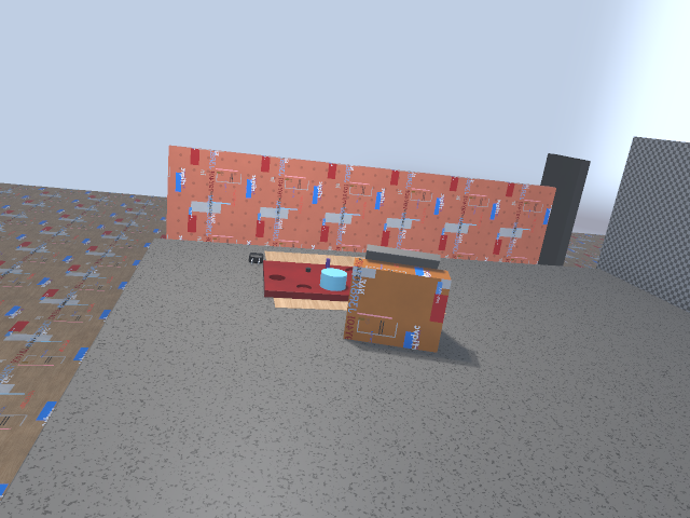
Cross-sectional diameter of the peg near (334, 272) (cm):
4
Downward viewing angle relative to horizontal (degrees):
17
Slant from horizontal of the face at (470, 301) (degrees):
0
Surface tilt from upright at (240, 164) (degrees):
0
